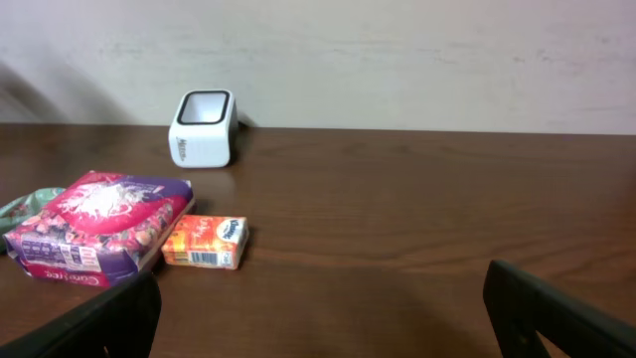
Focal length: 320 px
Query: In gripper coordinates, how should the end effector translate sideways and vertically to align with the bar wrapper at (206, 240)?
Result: Left by 105 millimeters / down by 110 millimeters.
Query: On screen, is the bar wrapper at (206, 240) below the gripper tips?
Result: No.
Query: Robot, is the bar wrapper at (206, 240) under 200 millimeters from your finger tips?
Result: No.
